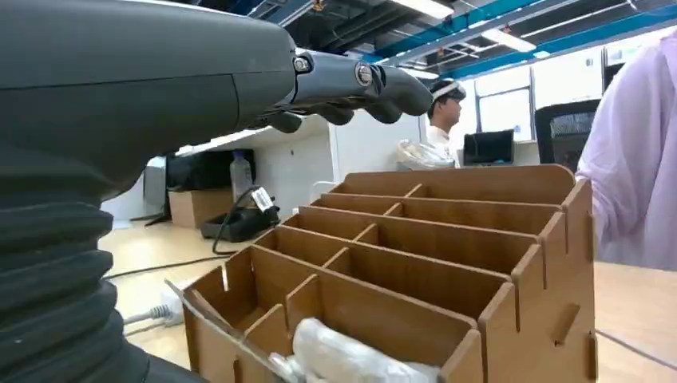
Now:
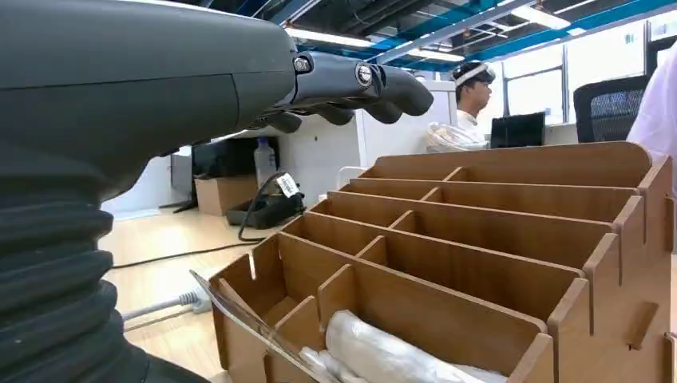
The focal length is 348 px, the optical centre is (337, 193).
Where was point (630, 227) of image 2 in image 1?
[552, 239]
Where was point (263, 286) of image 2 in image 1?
[234, 297]
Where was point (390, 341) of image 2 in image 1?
[350, 344]
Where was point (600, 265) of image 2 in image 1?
[525, 271]
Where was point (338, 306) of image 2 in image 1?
[305, 314]
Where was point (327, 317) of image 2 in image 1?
[294, 325]
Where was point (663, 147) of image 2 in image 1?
[610, 164]
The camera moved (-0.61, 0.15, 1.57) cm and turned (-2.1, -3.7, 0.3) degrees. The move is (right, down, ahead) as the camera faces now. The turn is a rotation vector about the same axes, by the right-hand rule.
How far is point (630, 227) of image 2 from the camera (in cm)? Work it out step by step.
Match in image 1: (552, 239)
Lens distortion: small
Corrected for the turn = (552, 239) rotated by (2.1, 3.7, -0.3) degrees = (584, 227)
Parallax in x = 584 - 630 = -46 px
Pixels from centre = 584 - 337 = 247 px
Depth = (focal length · move right - pixels from centre · move ahead) / parallax = (348 · (-0.61) - 247 · 1.57) / (-46) = (-212.28 - 387.79) / (-46) = -600.07 / (-46) = 13.0 cm
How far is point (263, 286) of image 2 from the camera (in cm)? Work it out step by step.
Match in image 1: (234, 297)
Lens distortion: small
Corrected for the turn = (234, 297) rotated by (2.1, 3.7, -0.3) degrees = (259, 282)
Parallax in x = 259 - 263 = -4 px, too small to triangulate
Depth by eye ≈ 24.4 cm
